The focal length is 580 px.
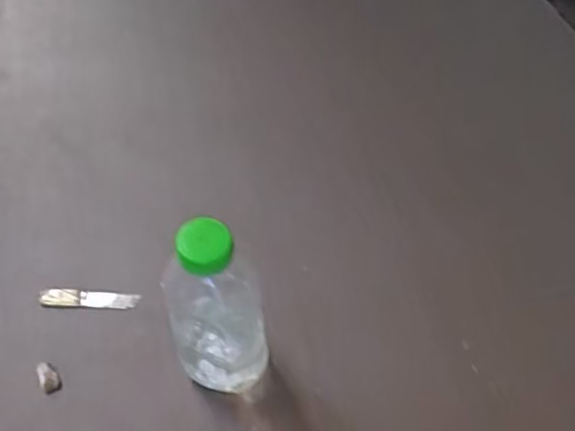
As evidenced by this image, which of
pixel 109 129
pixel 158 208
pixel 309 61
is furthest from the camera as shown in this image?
pixel 309 61

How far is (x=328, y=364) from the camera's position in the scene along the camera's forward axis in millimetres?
598

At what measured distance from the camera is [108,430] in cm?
55.4

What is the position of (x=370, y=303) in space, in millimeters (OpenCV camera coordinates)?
(90, 95, 635)

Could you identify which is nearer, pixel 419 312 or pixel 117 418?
pixel 117 418

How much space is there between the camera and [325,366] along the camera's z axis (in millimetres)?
597

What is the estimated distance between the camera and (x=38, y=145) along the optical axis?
0.747 m

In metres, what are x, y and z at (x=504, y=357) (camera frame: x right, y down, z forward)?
(0.222, 0.146, 0.597)

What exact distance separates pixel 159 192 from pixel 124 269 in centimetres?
10.3

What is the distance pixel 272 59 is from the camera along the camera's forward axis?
100.2cm

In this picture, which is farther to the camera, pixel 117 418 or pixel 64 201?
pixel 64 201

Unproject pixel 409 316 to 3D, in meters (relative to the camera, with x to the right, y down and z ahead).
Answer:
(0.130, 0.108, 0.622)

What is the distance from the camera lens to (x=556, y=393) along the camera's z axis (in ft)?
1.986

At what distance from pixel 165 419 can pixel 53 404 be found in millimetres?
110

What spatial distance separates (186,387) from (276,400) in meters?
0.089

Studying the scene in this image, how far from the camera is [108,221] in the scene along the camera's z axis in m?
0.682

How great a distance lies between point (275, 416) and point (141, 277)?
0.203 metres

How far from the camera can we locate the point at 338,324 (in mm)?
616

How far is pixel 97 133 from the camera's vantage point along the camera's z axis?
74.3cm

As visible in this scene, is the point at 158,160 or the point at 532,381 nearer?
the point at 532,381

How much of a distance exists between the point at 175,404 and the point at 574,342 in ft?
1.327

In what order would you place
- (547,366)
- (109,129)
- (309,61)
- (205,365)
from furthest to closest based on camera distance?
(309,61)
(109,129)
(547,366)
(205,365)

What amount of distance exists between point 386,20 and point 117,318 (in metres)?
0.594
